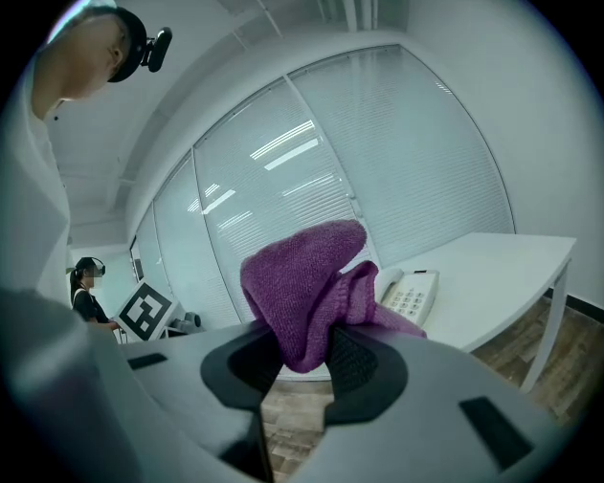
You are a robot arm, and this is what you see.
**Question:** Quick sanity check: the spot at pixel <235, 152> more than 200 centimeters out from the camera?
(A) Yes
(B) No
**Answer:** (B) No

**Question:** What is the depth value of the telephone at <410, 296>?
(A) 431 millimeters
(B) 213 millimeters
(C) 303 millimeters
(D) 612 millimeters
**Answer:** (C) 303 millimeters

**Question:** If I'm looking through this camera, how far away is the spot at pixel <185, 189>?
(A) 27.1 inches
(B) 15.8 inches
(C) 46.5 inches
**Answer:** (C) 46.5 inches

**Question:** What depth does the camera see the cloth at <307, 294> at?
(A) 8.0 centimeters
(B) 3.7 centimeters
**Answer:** (A) 8.0 centimeters

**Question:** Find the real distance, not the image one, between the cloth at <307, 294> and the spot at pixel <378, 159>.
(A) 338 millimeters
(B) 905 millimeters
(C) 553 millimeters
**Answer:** (B) 905 millimeters

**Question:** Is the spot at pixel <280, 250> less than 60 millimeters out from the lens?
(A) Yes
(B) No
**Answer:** (B) No

